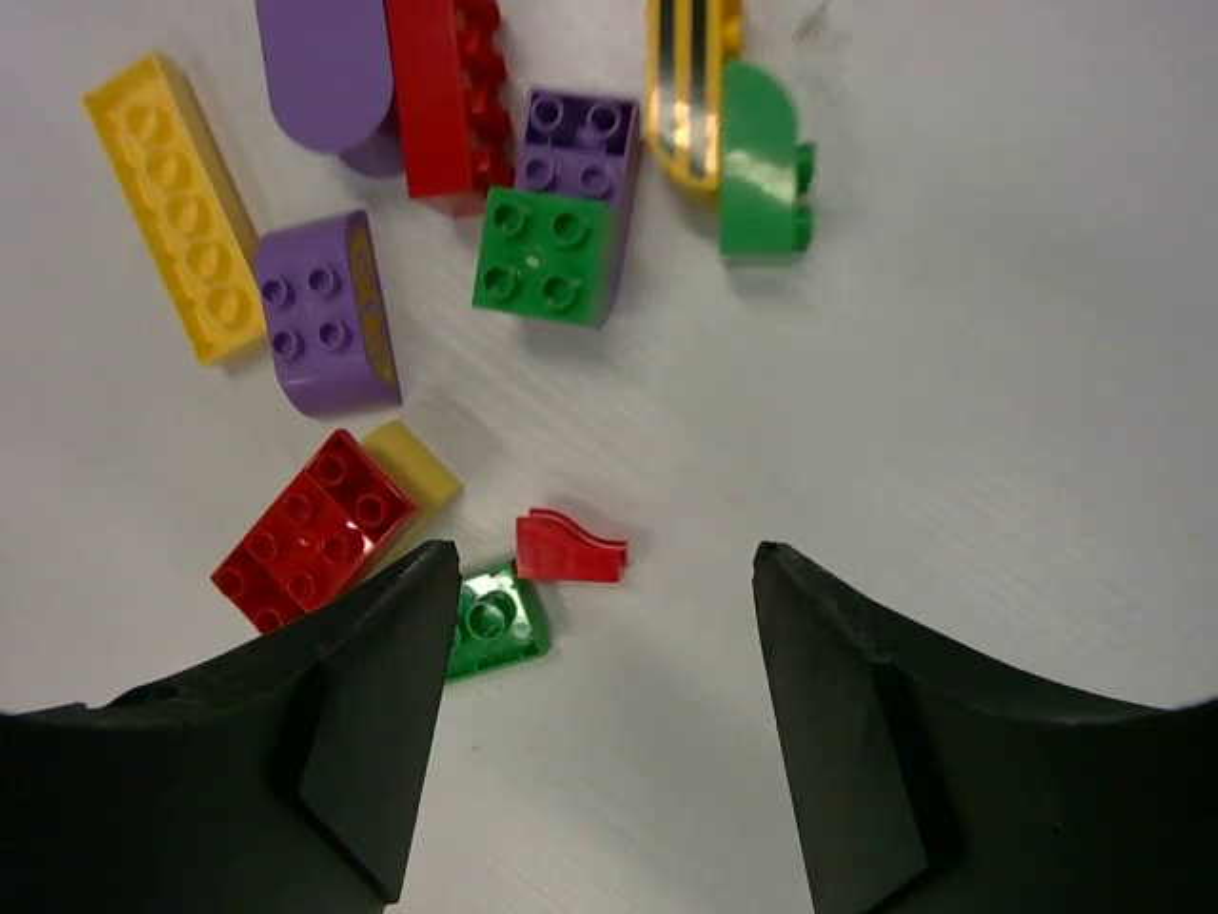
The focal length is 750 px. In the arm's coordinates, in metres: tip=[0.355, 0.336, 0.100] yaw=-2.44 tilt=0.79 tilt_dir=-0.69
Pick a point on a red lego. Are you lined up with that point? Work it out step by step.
Red lego: pixel (307, 551)
Where the gripper would land if lowered vertically: (655, 499)
Offset right in the image ≈ -0.093 m
Offset up in the image ≈ -0.011 m
Image right, in the arm's axes = (cos(yaw), sin(yaw)) = (cos(-2.44), sin(-2.44)) = (-0.764, -0.645)
Image up, in the arm's axes = (-sin(yaw), cos(yaw)) = (0.645, -0.764)
Move = offset right × image right + offset up × image up = -0.093 × (-0.764, -0.645) + (-0.011) × (0.645, -0.764) = (0.064, 0.068) m
New position = tip + move = (0.355, 0.336) + (0.064, 0.068) = (0.419, 0.404) m
Length of the move = √(0.064² + 0.068²) = 0.093 m
Lined up (within 0.02 m)? 0.093 ≥ 0.02, so no
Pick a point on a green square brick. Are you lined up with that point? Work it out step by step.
Green square brick: pixel (547, 246)
Where the gripper would land if lowered vertically: (655, 499)
Offset right in the image ≈ -0.022 m
Offset up in the image ≈ 0.070 m
Image right, in the arm's axes = (cos(yaw), sin(yaw)) = (cos(-2.44), sin(-2.44)) = (-0.764, -0.645)
Image up, in the arm's axes = (-sin(yaw), cos(yaw)) = (0.645, -0.764)
Move = offset right × image right + offset up × image up = -0.022 × (-0.764, -0.645) + 0.070 × (0.645, -0.764) = (0.062, -0.039) m
New position = tip + move = (0.355, 0.336) + (0.062, -0.039) = (0.417, 0.297) m
Length of the move = √(0.062² + (-0.039)²) = 0.073 m
Lined up (within 0.02 m)? 0.073 ≥ 0.02, so no
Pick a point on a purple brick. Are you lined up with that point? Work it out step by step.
Purple brick: pixel (318, 280)
Where the gripper would land if lowered vertically: (655, 499)
Offset right in the image ≈ -0.098 m
Offset up in the image ≈ 0.067 m
Image right, in the arm's axes = (cos(yaw), sin(yaw)) = (cos(-2.44), sin(-2.44)) = (-0.764, -0.645)
Image up, in the arm's axes = (-sin(yaw), cos(yaw)) = (0.645, -0.764)
Move = offset right × image right + offset up × image up = -0.098 × (-0.764, -0.645) + 0.067 × (0.645, -0.764) = (0.118, 0.012) m
New position = tip + move = (0.355, 0.336) + (0.118, 0.012) = (0.473, 0.348) m
Length of the move = √(0.118² + 0.012²) = 0.119 m
Lined up (within 0.02 m)? 0.119 ≥ 0.02, so no
